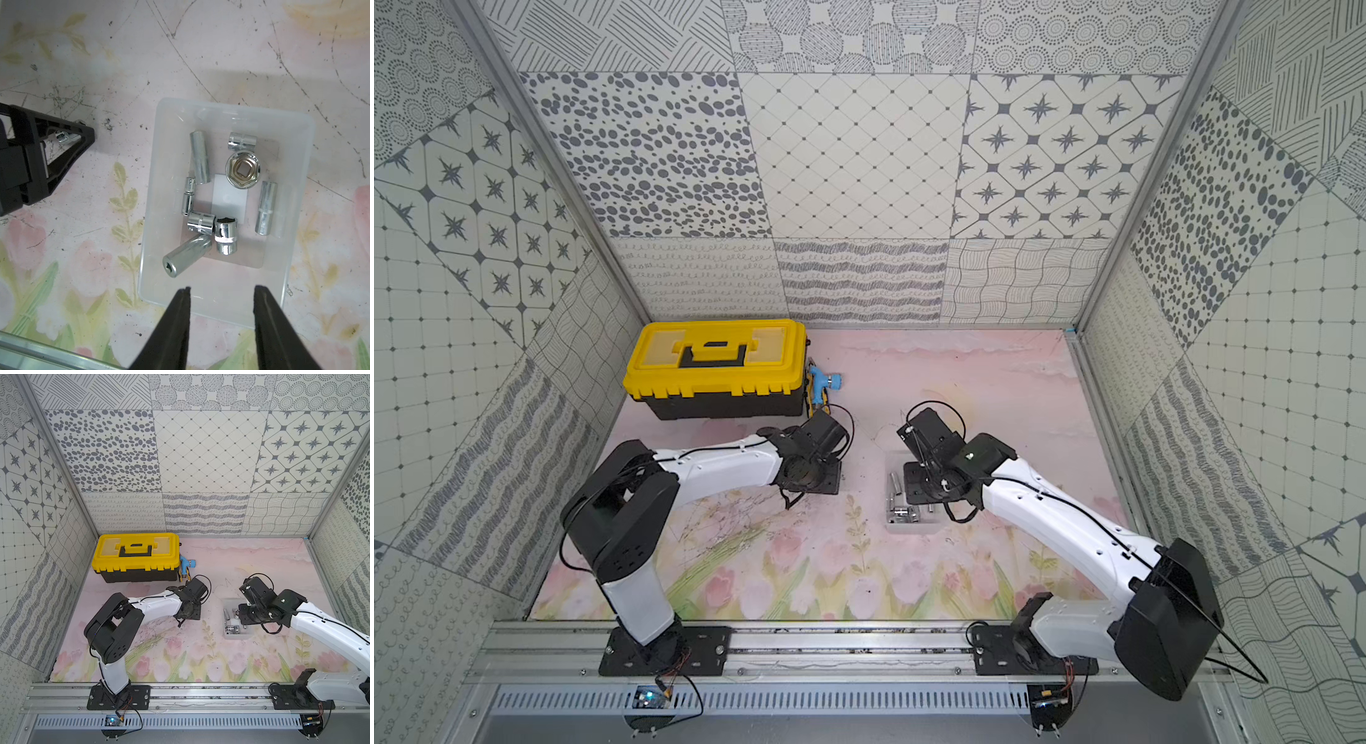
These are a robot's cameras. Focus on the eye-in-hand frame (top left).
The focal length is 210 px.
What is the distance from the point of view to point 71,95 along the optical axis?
0.259 metres

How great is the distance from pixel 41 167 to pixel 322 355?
12.26 inches

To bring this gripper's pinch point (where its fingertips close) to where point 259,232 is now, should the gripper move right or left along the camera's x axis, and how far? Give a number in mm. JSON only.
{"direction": "right", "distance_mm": 56}

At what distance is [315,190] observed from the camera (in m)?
0.188

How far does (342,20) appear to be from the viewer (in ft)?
0.548

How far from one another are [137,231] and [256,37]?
8.99 inches

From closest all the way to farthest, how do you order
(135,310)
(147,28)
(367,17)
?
1. (367,17)
2. (147,28)
3. (135,310)

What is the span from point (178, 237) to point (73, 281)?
14.9 cm

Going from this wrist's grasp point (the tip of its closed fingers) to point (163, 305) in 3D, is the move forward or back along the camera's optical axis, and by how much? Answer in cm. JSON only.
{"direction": "forward", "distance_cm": 7.4}

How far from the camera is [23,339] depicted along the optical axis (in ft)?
1.031

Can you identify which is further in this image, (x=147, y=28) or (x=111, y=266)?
(x=111, y=266)

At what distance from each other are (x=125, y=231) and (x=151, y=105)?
0.442 ft

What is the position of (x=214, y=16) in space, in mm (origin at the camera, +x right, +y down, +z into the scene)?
(30, -158, 203)

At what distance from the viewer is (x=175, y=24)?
0.707 ft

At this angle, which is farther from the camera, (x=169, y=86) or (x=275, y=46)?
(x=169, y=86)

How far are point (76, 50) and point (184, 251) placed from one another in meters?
0.237

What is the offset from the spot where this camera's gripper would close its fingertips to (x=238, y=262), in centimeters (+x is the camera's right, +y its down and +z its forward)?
(4.1, 2.8, 12.2)

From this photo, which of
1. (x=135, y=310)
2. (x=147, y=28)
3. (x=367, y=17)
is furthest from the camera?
(x=135, y=310)

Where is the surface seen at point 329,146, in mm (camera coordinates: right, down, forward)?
(140, -35, 180)

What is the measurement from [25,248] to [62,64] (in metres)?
0.214

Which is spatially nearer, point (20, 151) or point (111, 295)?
point (20, 151)

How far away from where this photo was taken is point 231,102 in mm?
205

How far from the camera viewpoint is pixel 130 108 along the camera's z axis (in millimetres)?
240

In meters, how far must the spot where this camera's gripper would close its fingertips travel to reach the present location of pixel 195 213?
0.121

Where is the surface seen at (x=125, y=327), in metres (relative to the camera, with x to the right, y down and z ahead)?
(-0.067, 0.159, 0.267)

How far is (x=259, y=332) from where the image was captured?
78 mm

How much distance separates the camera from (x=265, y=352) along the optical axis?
6.9cm
